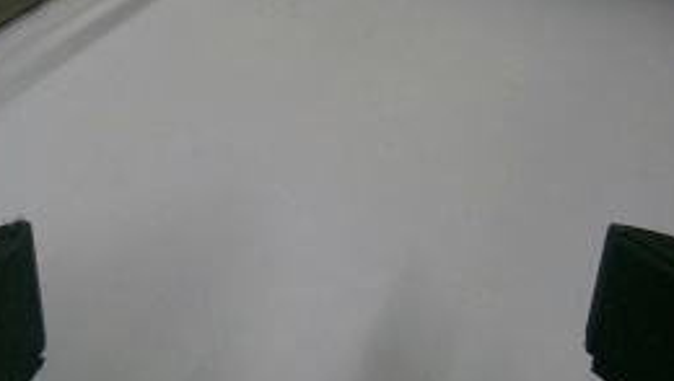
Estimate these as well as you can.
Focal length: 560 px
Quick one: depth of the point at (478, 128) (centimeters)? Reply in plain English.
In camera coordinates, the point at (478, 128) has a depth of 22.2 centimeters.

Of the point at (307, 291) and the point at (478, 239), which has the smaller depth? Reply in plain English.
Of the point at (307, 291) and the point at (478, 239), the one in front from the camera's view is the point at (307, 291).

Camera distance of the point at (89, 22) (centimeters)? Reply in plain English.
As far as I can tell, the point at (89, 22) is 21.7 centimeters from the camera.

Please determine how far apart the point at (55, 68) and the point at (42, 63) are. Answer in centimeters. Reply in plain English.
The vector from the point at (55, 68) to the point at (42, 63) has a length of 0.6 centimeters.

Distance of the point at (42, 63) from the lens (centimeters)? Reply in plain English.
The z-distance from the camera to the point at (42, 63) is 19.5 centimeters.

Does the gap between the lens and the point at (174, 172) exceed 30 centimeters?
No.

